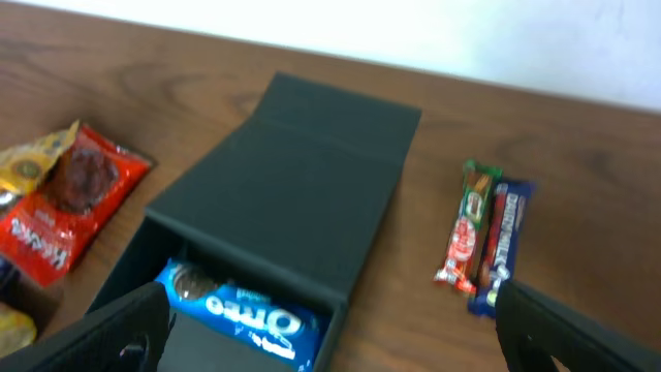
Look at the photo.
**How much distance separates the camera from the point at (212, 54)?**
~0.481m

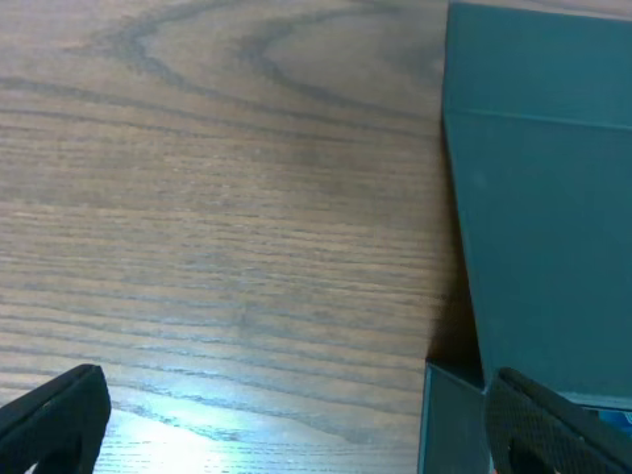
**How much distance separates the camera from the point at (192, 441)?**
~0.257m

